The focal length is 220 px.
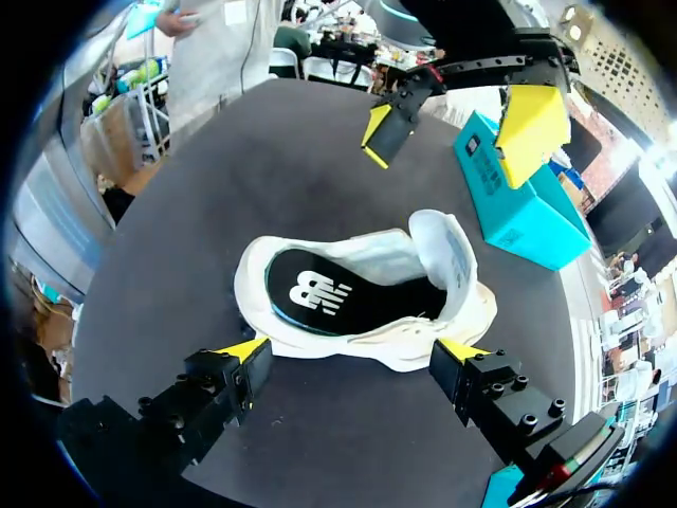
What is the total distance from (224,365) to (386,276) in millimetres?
150

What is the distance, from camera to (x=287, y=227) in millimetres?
282

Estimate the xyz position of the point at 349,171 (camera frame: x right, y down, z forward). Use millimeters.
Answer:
(-7, -153, 366)

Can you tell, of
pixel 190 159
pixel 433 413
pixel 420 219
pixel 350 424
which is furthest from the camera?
pixel 190 159

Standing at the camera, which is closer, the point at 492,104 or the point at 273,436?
the point at 273,436

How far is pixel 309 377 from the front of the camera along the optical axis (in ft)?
0.660

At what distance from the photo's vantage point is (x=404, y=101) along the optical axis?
0.384 ft

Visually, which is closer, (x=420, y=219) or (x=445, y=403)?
(x=420, y=219)

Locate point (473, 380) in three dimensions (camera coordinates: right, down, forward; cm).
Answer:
(4.4, 4.4, 6.5)

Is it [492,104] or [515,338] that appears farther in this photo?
[492,104]

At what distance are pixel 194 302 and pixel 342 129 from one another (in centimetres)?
44.4

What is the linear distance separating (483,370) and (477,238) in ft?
1.193

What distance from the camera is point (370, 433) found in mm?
183

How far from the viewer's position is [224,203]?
276mm

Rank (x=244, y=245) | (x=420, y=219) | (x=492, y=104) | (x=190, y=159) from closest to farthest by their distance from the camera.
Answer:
1. (x=420, y=219)
2. (x=244, y=245)
3. (x=190, y=159)
4. (x=492, y=104)

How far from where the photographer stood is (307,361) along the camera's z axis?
0.685ft

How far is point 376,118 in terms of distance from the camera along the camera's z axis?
0.385 ft

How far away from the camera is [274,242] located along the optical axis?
148mm

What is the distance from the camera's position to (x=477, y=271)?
326 mm

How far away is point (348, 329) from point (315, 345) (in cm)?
3.2

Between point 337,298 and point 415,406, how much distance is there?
0.161m

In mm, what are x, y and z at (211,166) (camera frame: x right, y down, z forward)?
(-248, -163, 306)

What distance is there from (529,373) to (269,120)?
0.727 metres
